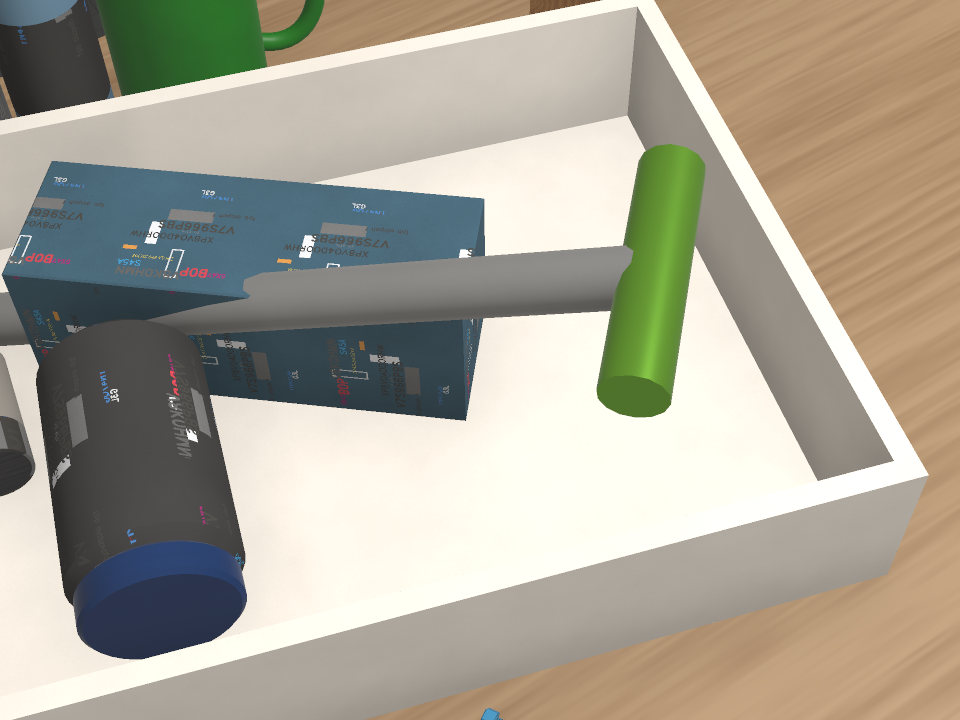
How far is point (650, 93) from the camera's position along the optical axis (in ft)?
2.392

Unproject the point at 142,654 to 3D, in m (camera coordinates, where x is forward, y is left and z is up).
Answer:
(0.572, 0.132, -0.115)

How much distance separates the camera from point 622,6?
71.8 cm

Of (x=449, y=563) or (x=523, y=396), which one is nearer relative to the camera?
(x=449, y=563)

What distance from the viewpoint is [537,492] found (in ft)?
2.067

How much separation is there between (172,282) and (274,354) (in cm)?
5.5

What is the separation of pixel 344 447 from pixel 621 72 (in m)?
0.251

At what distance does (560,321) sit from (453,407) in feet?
0.250

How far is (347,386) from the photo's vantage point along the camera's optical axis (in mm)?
644

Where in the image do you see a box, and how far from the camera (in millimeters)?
(229,238), 624 millimeters

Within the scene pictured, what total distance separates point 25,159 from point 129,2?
0.298ft

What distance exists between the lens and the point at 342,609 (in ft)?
1.692

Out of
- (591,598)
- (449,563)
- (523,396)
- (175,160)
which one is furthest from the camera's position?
(175,160)

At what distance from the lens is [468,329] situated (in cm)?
62.5

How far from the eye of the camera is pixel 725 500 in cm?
62.6

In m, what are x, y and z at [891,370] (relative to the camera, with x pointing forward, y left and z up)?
(0.672, -0.190, -0.005)

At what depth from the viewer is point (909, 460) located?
55.2 cm

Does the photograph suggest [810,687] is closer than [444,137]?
Yes
